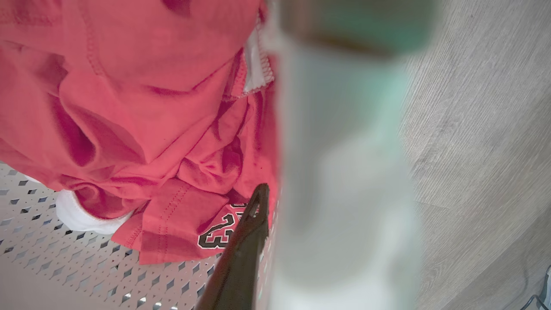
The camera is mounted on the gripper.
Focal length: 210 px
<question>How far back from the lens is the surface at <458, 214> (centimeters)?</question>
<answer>roughly 37.7 centimeters</answer>
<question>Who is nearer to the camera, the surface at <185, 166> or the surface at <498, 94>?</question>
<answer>the surface at <185, 166></answer>
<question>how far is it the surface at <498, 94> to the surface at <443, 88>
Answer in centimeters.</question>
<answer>roughly 8.2 centimeters</answer>
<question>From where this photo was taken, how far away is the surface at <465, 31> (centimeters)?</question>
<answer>roughly 25.4 centimeters</answer>
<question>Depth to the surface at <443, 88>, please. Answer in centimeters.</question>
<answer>roughly 29.0 centimeters</answer>
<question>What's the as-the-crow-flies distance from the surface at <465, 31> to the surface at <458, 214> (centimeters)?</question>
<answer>roughly 30.7 centimeters</answer>
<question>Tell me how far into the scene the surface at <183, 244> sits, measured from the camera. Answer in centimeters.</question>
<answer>roughly 14.9 centimeters</answer>
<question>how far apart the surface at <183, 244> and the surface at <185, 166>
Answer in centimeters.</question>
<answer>roughly 5.5 centimeters</answer>
